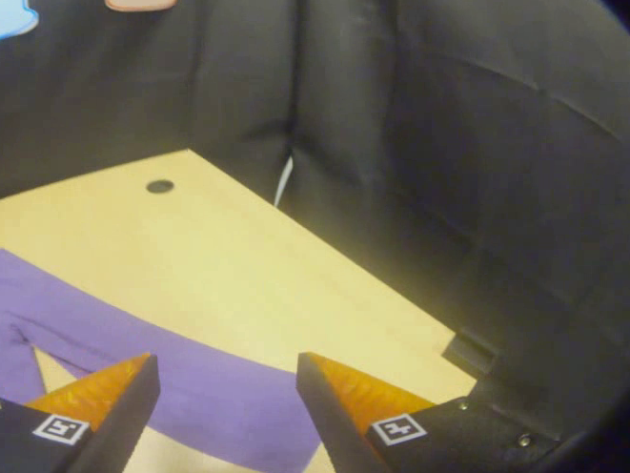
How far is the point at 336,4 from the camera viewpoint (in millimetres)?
504

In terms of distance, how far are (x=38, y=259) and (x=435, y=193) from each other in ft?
2.326

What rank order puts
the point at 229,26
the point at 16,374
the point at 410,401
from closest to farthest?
the point at 410,401
the point at 16,374
the point at 229,26

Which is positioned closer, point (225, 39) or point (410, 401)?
point (410, 401)

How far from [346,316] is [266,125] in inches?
22.85

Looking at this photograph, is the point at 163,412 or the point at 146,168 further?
the point at 146,168

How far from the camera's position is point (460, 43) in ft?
1.362

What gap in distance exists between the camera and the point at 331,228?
793mm

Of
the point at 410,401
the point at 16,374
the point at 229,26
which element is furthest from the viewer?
the point at 229,26

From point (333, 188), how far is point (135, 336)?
23.27 inches

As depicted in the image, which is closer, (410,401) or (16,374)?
(410,401)

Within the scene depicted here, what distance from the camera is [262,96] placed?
2.200 ft

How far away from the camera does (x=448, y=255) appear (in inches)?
24.34

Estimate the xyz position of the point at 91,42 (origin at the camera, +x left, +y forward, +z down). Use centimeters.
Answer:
(38.9, 34.2, -42.0)

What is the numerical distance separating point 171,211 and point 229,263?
162 mm

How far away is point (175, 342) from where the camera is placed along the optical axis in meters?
0.270

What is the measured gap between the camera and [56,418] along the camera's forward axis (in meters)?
0.051

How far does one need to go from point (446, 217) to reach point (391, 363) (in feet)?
1.267

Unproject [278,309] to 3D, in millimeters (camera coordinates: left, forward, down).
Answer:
(40, 355, 99)

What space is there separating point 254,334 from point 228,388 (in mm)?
82

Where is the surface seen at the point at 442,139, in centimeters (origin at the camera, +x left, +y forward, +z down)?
(-26.1, 53.6, -20.3)

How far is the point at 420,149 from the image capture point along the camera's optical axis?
574 mm

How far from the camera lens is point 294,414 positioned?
240 millimetres
